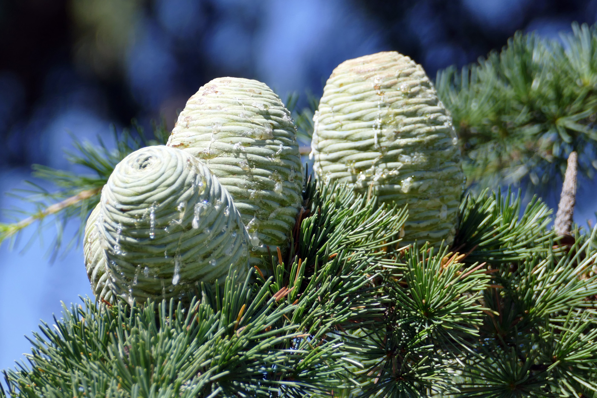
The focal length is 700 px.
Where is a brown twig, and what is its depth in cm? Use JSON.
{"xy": [567, 198], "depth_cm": 30.3}
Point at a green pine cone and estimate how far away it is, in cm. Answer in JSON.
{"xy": [392, 141], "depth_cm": 26.1}
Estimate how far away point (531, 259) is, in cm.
27.4
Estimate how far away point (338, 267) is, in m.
0.235
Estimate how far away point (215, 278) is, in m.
0.215
